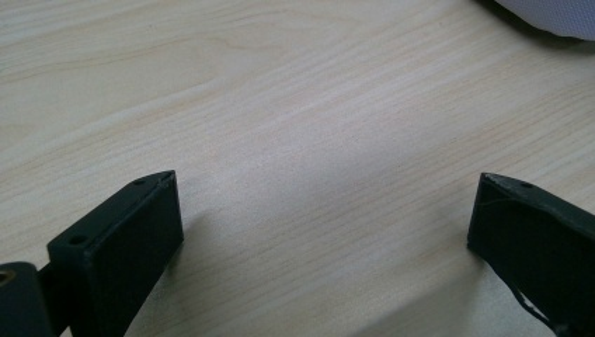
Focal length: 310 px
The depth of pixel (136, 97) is 13.3 centimetres.
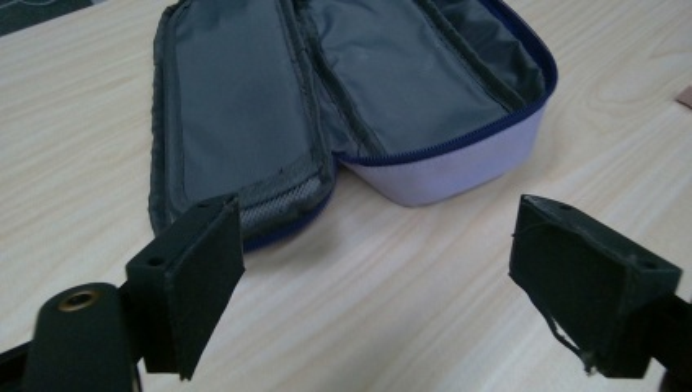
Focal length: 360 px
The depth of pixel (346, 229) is 19.4 centimetres.
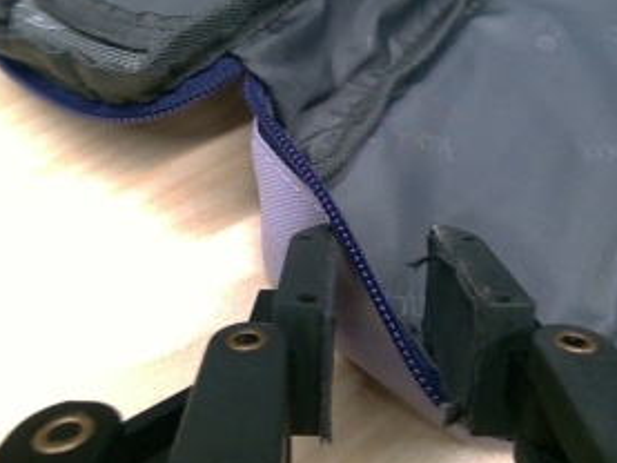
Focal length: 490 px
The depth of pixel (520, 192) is 14.1 centimetres.
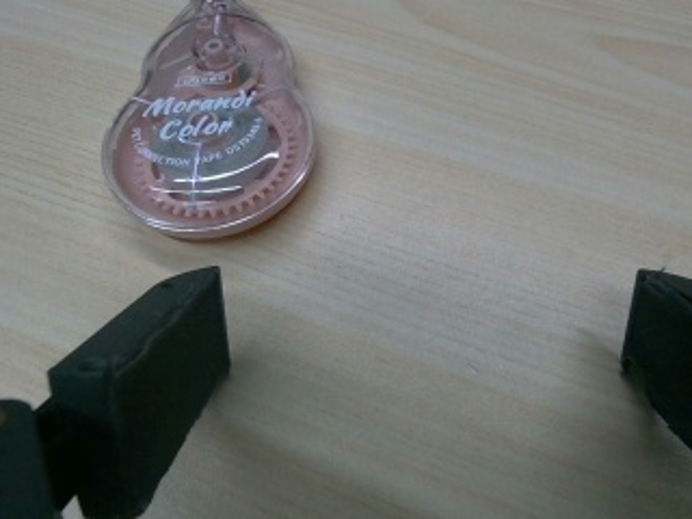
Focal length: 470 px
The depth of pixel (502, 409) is 9.5 centimetres.
